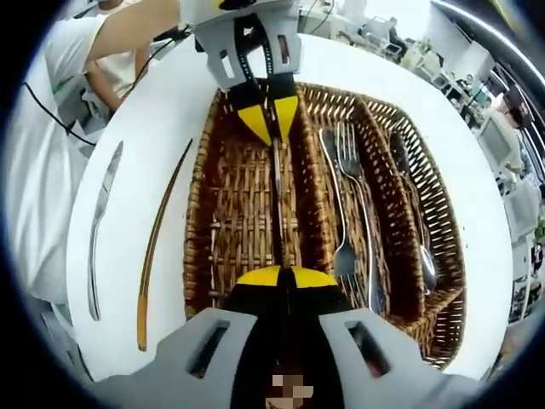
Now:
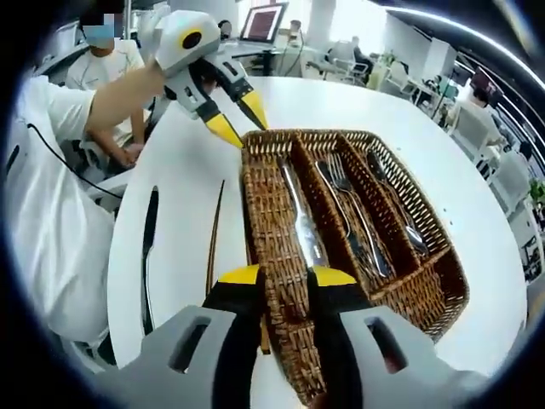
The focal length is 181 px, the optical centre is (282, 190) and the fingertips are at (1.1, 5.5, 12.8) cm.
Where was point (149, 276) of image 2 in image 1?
[96, 253]
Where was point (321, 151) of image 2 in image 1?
[331, 117]
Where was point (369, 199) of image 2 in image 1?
[382, 198]
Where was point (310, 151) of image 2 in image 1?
[315, 114]
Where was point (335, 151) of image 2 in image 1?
[350, 121]
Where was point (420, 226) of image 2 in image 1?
[436, 247]
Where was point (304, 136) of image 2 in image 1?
[310, 93]
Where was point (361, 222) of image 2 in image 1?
[364, 229]
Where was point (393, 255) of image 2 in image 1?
[394, 282]
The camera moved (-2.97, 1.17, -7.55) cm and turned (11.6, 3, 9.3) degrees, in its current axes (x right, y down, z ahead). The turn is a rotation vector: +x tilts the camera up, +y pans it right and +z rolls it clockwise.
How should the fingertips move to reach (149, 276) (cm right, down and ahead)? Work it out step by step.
Match in image 1: (96, 253)
Lens distortion: too large to triangulate
Estimated depth ≈ 15.2 cm
Right of the camera ≈ -15.7 cm
Down from the camera ≈ 10.1 cm
From the fingertips = (right, down, depth) − fingertips = (-15.7, 10.1, 15.2) − (1.1, 5.5, 12.8) = (-16.8, 4.6, 2.4) cm
Would closing now pinch that exact spot? no
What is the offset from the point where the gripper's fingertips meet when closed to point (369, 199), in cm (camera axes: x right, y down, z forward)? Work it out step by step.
Match in image 1: (382, 198)
Lens distortion: too large to triangulate
Estimated depth ≈ 23.6 cm
Right of the camera ≈ 12.2 cm
Down from the camera ≈ 1.3 cm
From the fingertips = (right, down, depth) − fingertips = (12.2, 1.3, 23.6) − (1.1, 5.5, 12.8) = (11.1, -4.2, 10.8) cm
Would closing now pinch that exact spot? no
